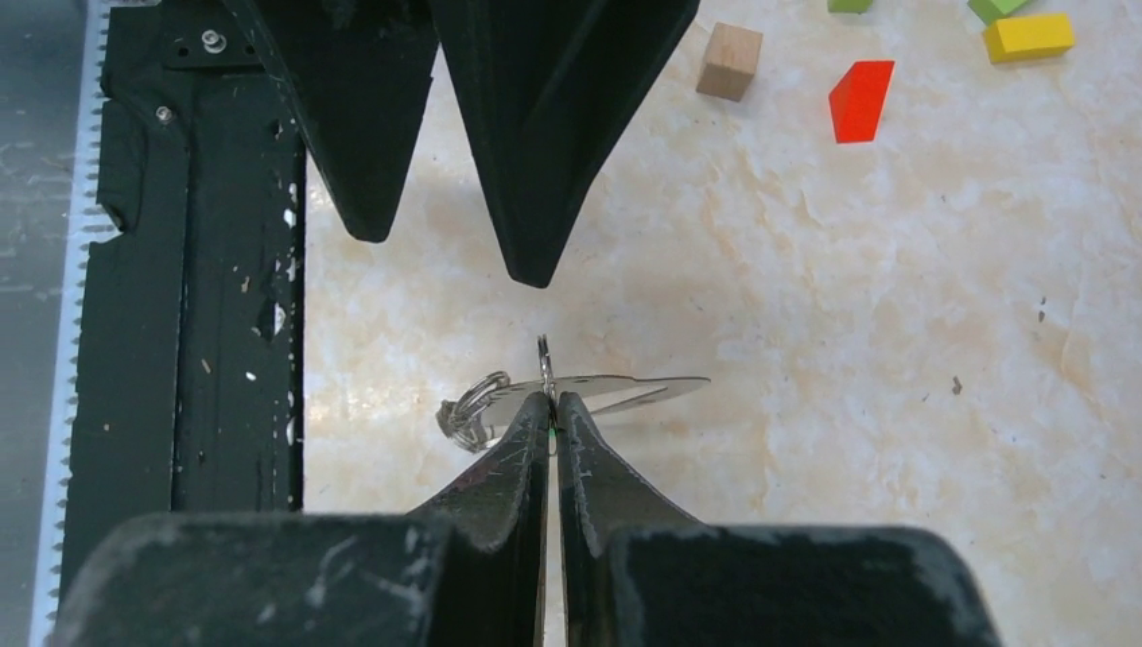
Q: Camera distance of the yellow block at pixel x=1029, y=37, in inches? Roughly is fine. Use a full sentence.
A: From the lens, the yellow block at pixel x=1029, y=37 is about 15 inches away.
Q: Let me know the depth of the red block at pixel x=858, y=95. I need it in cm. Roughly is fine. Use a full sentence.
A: From where the picture was taken, the red block at pixel x=858, y=95 is about 36 centimetres away.
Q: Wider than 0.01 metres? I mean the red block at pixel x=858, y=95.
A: Yes.
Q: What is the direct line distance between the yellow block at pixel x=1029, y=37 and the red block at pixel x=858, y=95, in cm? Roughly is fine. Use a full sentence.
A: In the real scene, the yellow block at pixel x=1029, y=37 and the red block at pixel x=858, y=95 are separated by 14 centimetres, point to point.
